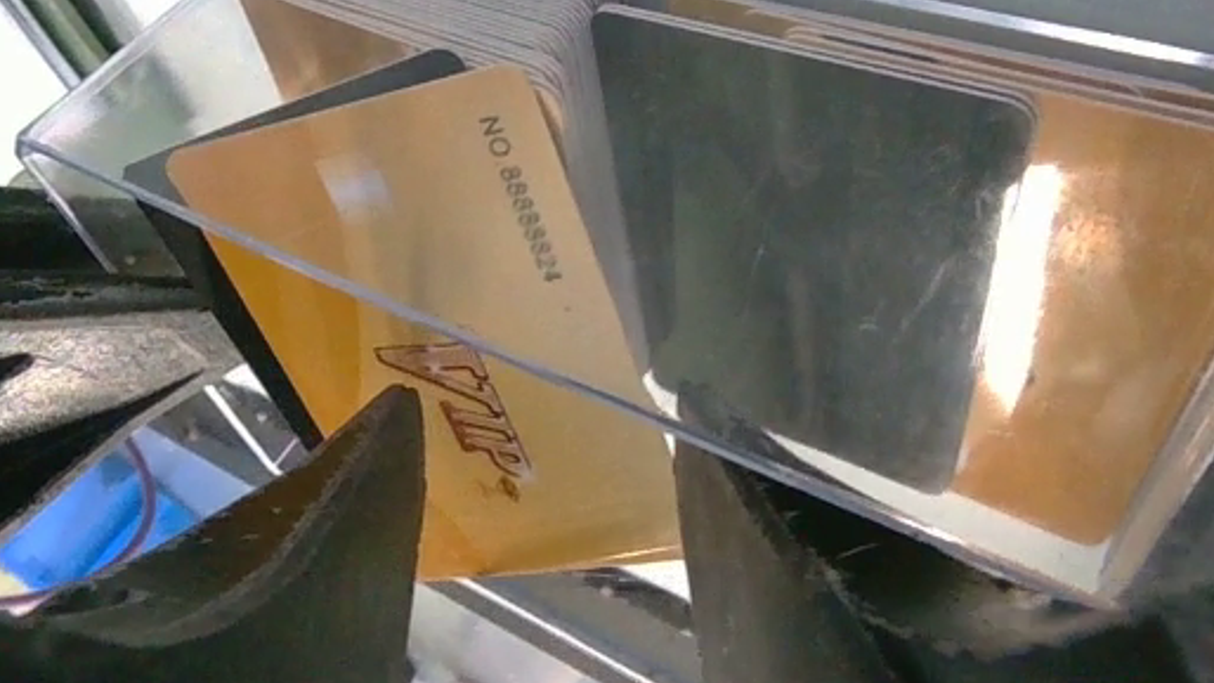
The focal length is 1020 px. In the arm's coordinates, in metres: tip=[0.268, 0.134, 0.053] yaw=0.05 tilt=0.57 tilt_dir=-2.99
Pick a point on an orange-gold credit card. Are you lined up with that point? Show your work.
Orange-gold credit card: pixel (407, 190)
Going straight down, the gripper lands at: (548, 400)
Error right in the picture ≈ -0.022 m
Error up in the picture ≈ 0.031 m
Picture right, in the arm's axes = (cos(yaw), sin(yaw)) = (cos(0.05), sin(0.05)) = (0.999, 0.050)
Picture up, in the arm's axes = (-sin(yaw), cos(yaw)) = (-0.050, 0.999)
Move = error right × picture right + error up × picture up = -0.022 × (0.999, 0.050) + 0.031 × (-0.050, 0.999) = (-0.024, 0.030) m
Goal = tip + move = (0.268, 0.134) + (-0.024, 0.030) = (0.244, 0.164) m
Length of the move = √((-0.024)² + 0.030²) = 0.038 m
Lined up (within 0.02 m)? 0.038 ≥ 0.02, so no
